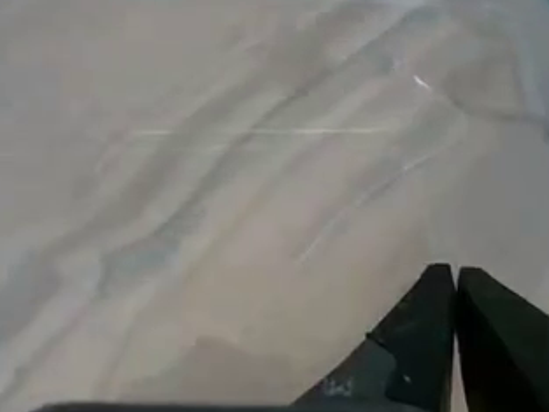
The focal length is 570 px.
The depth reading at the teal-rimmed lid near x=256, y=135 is 16.6 cm.
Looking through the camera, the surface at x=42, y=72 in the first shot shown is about 16.9 cm away.
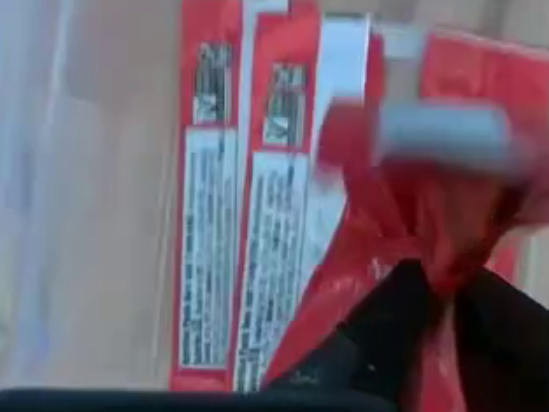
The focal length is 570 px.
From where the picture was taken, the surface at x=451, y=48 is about 20.5 cm away.
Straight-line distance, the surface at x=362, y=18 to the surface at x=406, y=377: 17.0 cm.
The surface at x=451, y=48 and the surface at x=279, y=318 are 11.8 cm apart.
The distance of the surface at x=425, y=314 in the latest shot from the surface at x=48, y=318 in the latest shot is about 16.7 cm.
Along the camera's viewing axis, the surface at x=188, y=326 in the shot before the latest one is 14.7 cm out.
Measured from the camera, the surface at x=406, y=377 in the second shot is 7.0 cm away.
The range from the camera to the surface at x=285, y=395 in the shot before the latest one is 13.8 cm.
